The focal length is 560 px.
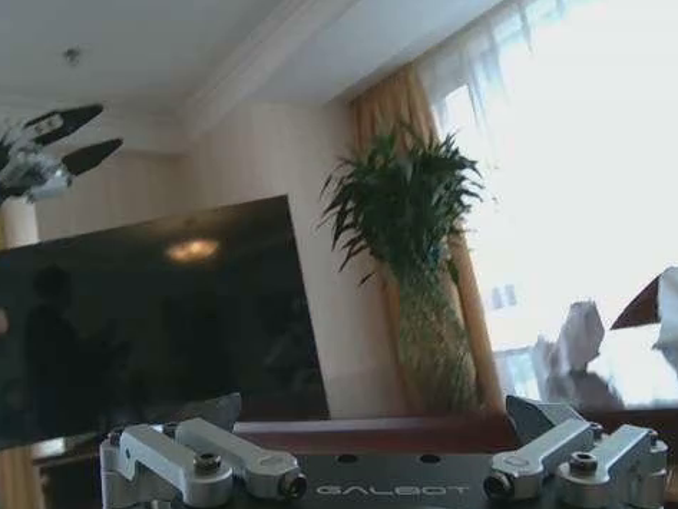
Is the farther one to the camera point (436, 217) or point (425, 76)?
point (425, 76)

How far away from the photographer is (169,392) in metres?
2.573

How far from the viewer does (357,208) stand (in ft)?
7.926

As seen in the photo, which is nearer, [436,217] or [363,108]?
[436,217]

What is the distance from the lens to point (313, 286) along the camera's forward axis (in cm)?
301.5

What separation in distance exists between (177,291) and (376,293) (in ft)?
3.845

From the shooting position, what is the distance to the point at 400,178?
2.203 meters

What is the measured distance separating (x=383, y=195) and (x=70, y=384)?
65.78 inches

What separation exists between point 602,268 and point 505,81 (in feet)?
3.467

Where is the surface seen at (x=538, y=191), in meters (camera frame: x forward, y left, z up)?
(2.702, -0.962, 0.305)

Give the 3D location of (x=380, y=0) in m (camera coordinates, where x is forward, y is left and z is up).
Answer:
(2.392, -0.176, 1.069)

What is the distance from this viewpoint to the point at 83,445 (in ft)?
8.586

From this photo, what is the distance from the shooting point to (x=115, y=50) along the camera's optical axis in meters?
2.746

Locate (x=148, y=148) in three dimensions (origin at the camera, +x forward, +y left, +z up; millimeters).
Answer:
(3427, 1150, 641)

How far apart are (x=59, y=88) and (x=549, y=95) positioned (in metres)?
2.478

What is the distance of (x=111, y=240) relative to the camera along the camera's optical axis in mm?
2678

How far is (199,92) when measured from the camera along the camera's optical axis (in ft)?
10.904

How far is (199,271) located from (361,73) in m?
1.360

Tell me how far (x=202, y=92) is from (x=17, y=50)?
976mm

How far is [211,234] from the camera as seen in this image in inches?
105.94
